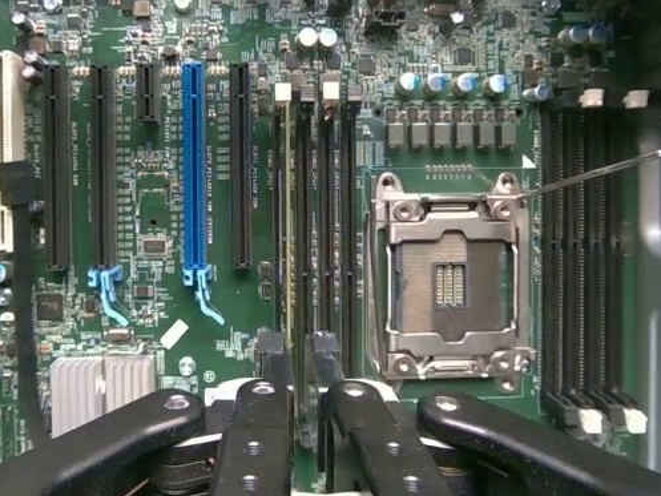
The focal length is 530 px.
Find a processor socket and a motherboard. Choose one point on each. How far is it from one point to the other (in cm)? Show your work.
Processor socket: pixel (448, 306), depth ≈ 24.0 cm
Motherboard: pixel (216, 166), depth ≈ 23.8 cm
Offset across the image ≈ 12.4 cm
Depth offset = 24.0 - 23.8 = 0.2 cm
Distance = sqrt(offset across the image^2 + depth offset^2) = sqrt(12.4^2 + 0.2^2) = 12.4 cm
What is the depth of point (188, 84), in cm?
22.7
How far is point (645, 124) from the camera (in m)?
0.242
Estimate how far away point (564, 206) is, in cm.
24.2
